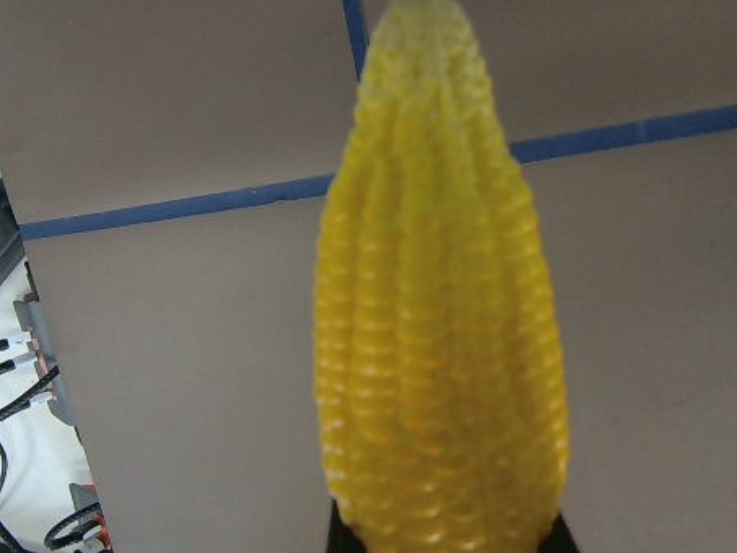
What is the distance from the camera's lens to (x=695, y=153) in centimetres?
30.6

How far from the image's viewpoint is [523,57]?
0.32 meters

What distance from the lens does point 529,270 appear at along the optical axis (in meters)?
0.12

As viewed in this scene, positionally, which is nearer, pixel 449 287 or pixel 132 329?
pixel 449 287

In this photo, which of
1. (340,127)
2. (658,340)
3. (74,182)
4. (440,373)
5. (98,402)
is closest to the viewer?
(440,373)

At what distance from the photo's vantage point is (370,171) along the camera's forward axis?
11.7cm

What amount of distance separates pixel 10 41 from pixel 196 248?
155 mm

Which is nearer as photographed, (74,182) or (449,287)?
(449,287)

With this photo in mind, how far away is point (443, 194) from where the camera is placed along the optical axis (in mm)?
114

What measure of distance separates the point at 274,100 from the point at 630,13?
0.552 ft

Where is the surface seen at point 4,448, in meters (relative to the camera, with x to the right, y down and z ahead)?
(-0.293, 0.138, 0.613)

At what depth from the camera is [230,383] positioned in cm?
42.7

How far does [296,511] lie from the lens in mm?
435

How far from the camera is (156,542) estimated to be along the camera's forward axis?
48.4 cm

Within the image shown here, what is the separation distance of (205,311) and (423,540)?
31.9 cm

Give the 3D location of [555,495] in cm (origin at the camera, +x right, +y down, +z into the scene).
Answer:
(3.1, 3.7, 12.6)

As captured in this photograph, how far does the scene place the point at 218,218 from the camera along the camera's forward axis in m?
0.40

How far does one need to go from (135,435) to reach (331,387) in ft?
1.24

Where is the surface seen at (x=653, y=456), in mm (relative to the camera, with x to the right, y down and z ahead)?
(132, 83, 347)

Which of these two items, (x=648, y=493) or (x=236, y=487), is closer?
(x=648, y=493)

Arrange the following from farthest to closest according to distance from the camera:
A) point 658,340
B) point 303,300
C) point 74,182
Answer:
point 74,182 > point 303,300 > point 658,340

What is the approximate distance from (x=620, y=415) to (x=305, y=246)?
0.569 feet

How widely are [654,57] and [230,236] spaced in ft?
0.73
